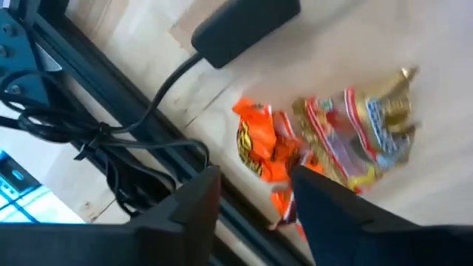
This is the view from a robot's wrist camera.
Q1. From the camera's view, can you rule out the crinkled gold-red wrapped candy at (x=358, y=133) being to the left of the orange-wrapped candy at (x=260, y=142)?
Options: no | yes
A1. yes

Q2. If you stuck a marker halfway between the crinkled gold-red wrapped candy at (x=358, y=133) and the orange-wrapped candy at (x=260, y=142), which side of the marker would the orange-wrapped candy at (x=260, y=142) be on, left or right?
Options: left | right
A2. left

